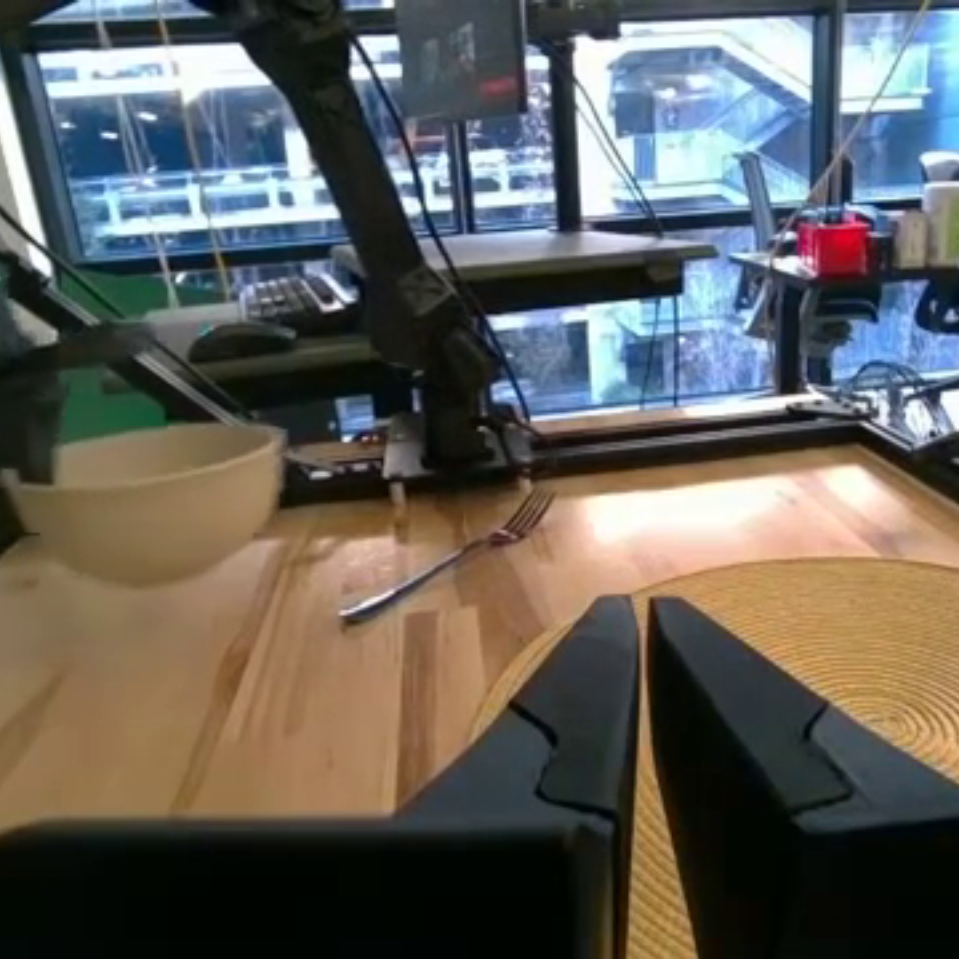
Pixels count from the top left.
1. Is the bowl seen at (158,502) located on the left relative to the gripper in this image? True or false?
True
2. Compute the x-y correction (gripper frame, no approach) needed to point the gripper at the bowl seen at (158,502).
Left by 23.4 centimeters / down by 12.0 centimeters.
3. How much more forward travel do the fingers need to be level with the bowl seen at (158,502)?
Approx. 34.1 centimeters.
